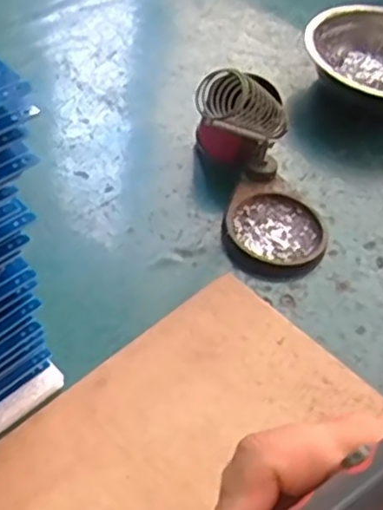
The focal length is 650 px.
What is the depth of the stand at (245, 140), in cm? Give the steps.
Opposite edges: (220, 68), (287, 269)
Physical span ≈ 13.3 cm
Span in the image = √((287 - 220)² + (269 - 68)²) = 212 px
Distance from the camera = focal length × physical span / span in the image = 650 × 13.3 / 212 = 40.8 cm
